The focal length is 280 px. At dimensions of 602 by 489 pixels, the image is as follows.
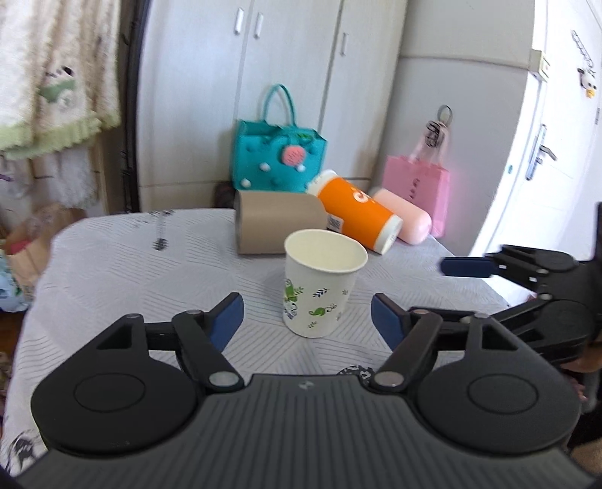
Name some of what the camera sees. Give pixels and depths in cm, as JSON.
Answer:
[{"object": "striped tablecloth", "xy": [151, 271], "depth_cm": 26.9}]

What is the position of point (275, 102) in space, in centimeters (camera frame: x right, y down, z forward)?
(-9.9, -46.3, 92.5)

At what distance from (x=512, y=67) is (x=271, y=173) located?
2.913ft

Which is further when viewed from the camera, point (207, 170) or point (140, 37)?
point (207, 170)

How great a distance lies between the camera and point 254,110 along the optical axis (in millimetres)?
917

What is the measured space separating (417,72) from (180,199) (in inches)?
43.49

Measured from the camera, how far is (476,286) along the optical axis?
1.181 ft

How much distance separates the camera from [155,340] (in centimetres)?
8.3

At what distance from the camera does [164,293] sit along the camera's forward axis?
0.25m

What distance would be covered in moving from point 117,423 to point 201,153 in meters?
0.98

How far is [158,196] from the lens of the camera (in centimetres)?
91.3

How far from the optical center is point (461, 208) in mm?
878

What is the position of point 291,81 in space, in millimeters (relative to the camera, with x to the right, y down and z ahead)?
(-42, -547, 921)

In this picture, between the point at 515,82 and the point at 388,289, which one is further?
the point at 515,82

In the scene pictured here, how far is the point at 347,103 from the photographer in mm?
1067

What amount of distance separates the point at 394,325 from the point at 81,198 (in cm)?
103.5

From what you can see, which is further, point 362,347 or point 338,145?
point 338,145

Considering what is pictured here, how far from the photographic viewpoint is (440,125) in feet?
2.96
